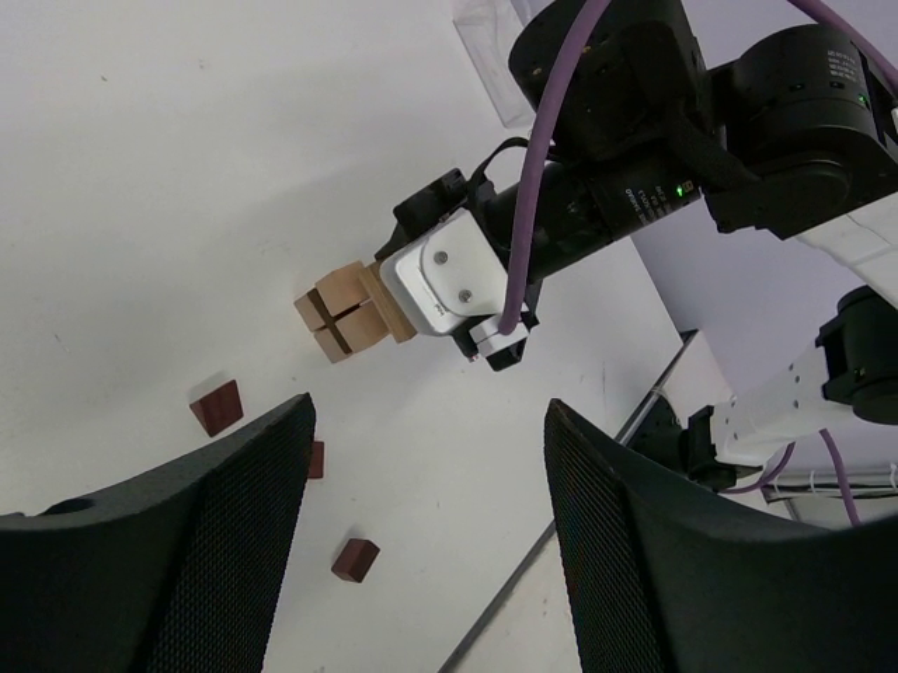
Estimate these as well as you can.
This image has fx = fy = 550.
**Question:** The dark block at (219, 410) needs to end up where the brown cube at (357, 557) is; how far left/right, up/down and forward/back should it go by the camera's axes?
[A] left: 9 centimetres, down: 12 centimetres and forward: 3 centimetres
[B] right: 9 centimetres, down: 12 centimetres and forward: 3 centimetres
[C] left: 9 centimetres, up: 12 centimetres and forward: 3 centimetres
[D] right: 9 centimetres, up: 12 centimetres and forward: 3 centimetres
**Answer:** B

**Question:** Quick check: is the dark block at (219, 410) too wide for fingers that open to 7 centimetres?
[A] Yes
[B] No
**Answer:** B

